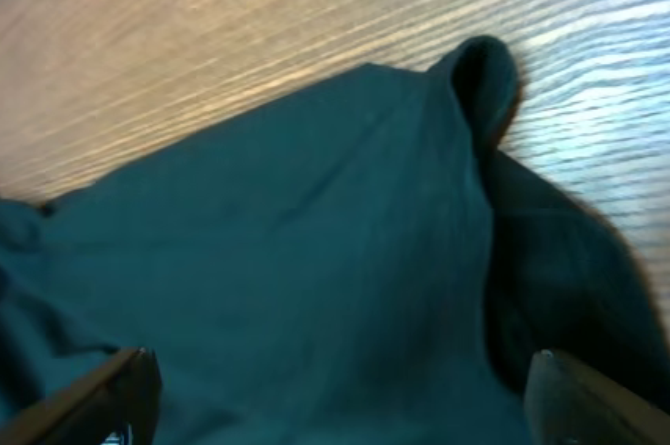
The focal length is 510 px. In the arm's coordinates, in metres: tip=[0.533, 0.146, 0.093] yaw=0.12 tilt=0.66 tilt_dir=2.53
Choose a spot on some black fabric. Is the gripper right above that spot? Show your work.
Black fabric: at (327, 249)
Spot straight below the gripper: (477, 289)
Gap right in the picture ≈ -0.065 m
Gap up in the picture ≈ 0.009 m
Picture right, in the arm's axes = (cos(yaw), sin(yaw)) = (cos(0.12), sin(0.12)) = (0.993, 0.120)
Picture up, in the arm's axes = (-sin(yaw), cos(yaw)) = (-0.120, 0.993)
Move = gap right × picture right + gap up × picture up = -0.065 × (0.993, 0.120) + 0.009 × (-0.120, 0.993) = (-0.066, 0.001) m
New position = tip + move = (0.533, 0.146) + (-0.066, 0.001) = (0.467, 0.147) m
Distance to move = √((-0.066)² + 0.001²) = 0.066 m
Lined up (within 0.02 m)? 0.066 ≥ 0.02, so no
